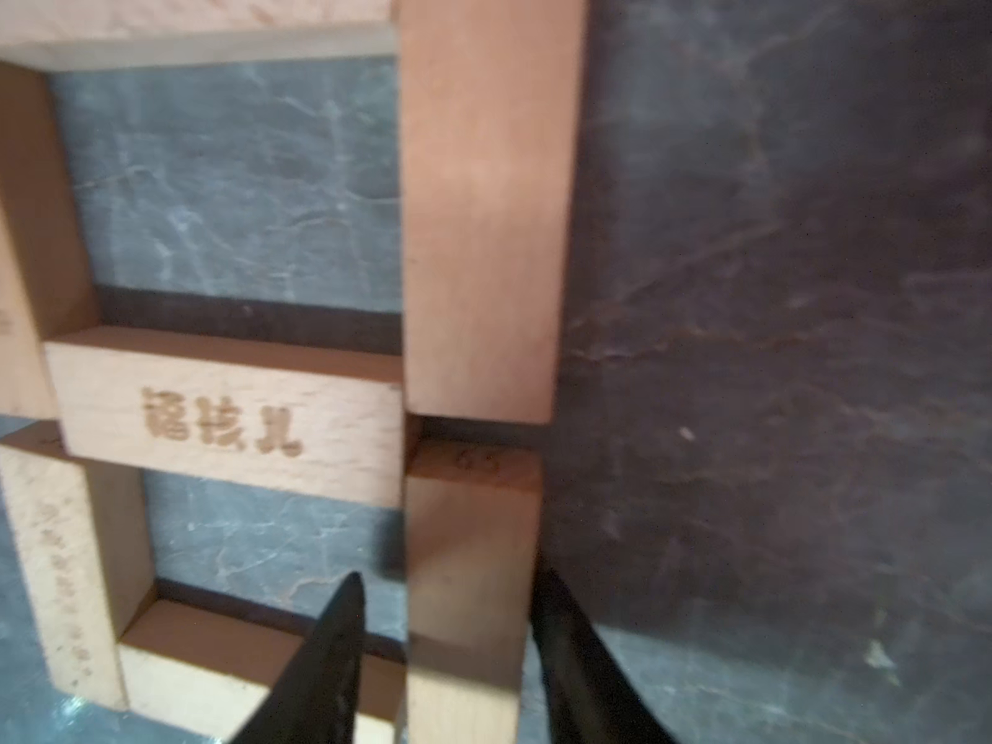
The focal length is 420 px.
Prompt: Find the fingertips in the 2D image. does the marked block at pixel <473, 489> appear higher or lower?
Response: higher

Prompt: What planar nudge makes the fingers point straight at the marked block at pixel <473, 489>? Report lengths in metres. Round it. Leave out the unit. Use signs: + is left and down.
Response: [0.00, -0.04]

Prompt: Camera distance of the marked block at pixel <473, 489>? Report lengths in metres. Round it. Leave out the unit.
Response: 0.08

